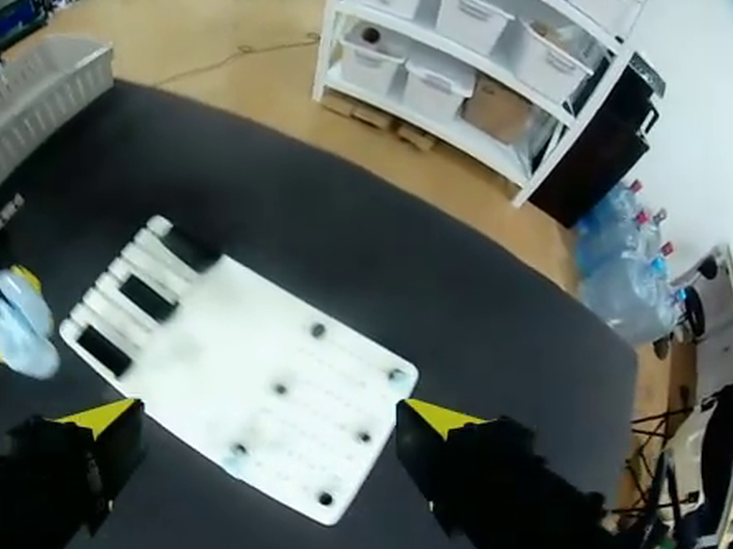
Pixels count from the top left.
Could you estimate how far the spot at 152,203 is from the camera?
31.3 centimeters.

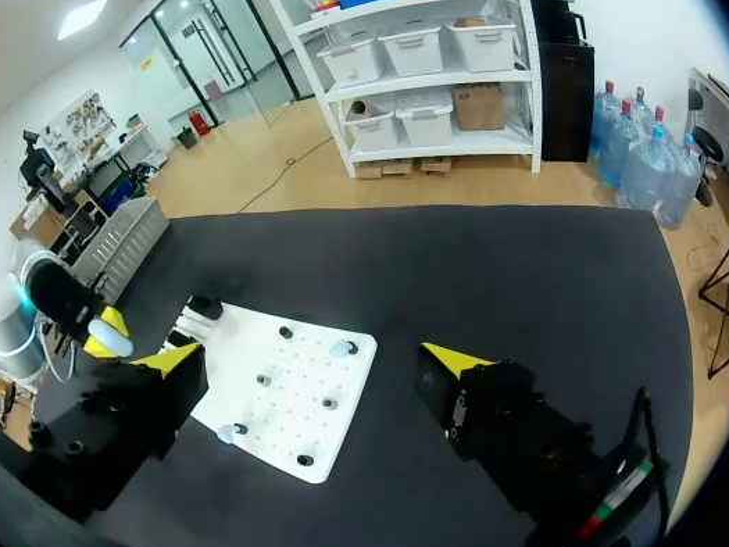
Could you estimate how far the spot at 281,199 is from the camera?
188.1 centimeters.

